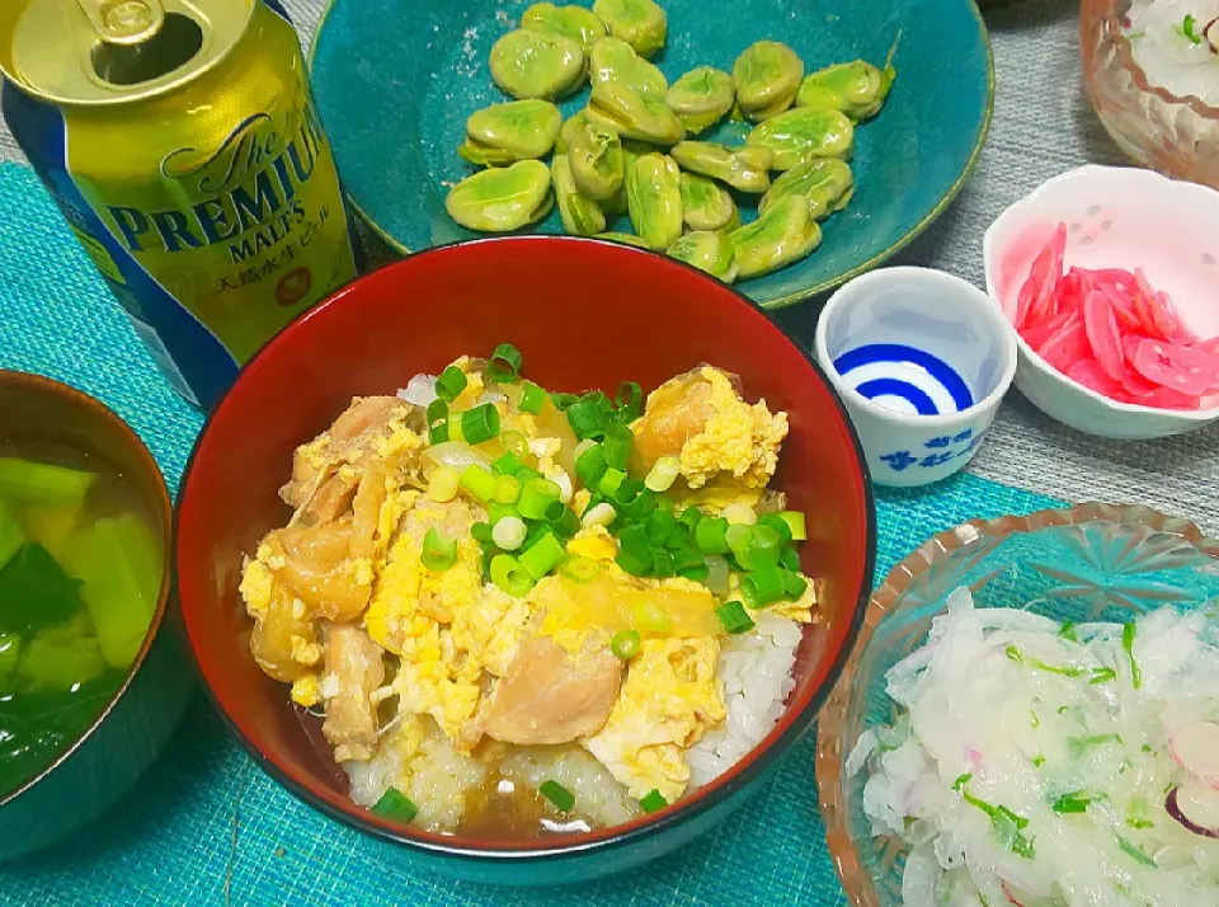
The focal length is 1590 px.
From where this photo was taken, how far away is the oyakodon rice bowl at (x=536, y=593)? 340 mm.
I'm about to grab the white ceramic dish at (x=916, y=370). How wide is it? 58 mm.
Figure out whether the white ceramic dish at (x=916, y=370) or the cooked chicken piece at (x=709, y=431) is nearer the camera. The cooked chicken piece.
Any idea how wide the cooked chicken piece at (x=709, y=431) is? 32 mm.
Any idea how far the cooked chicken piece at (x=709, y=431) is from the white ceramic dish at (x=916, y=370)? 105 mm.
